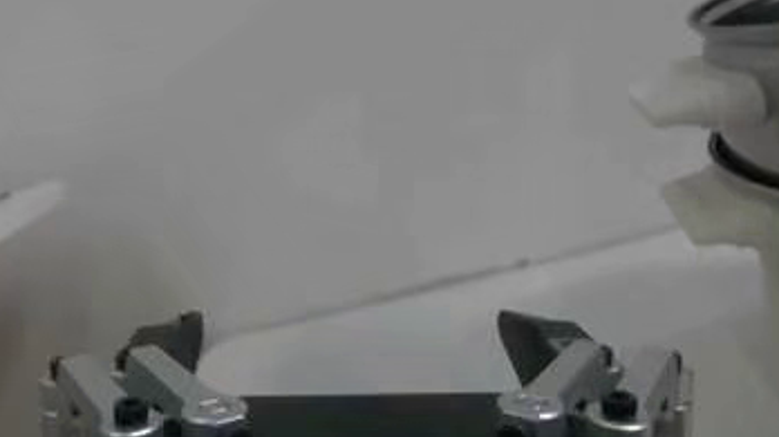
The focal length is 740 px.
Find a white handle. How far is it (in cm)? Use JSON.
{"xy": [701, 95], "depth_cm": 32.9}
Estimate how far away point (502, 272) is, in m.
0.69
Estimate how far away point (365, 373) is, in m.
0.58
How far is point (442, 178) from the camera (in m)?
0.69
